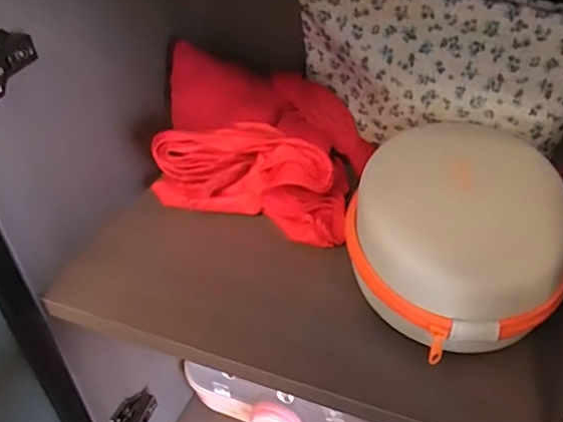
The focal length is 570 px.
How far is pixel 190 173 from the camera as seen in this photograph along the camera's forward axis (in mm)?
496

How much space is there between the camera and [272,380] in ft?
1.325

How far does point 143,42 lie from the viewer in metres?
0.519

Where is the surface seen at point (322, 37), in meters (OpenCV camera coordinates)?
(0.035, -0.149, 0.491)

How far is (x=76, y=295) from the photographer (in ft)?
1.654

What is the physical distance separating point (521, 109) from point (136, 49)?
331 mm

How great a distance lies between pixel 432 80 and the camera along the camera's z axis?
456 mm

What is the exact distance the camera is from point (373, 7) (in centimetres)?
44.6

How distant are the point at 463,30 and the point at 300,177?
6.53 inches

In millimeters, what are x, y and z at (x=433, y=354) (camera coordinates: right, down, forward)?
(94, 89, 353)

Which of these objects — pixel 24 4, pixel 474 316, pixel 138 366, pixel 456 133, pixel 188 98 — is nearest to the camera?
pixel 474 316

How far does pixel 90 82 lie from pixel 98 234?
0.130 m

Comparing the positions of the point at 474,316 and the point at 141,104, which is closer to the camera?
the point at 474,316

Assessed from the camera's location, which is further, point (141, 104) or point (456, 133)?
point (141, 104)

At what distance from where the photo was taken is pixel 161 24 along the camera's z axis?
0.528m

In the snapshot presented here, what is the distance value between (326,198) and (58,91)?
23.3 cm

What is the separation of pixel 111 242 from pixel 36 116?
0.434 ft

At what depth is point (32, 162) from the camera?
44.0 centimetres

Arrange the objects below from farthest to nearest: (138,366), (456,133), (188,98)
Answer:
(138,366) > (188,98) > (456,133)

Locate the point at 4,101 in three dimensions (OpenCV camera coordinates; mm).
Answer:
(-194, -77, 402)

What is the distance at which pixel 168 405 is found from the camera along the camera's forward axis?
2.270 feet

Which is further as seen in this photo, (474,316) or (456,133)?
(456,133)

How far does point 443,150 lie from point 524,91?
8.0cm
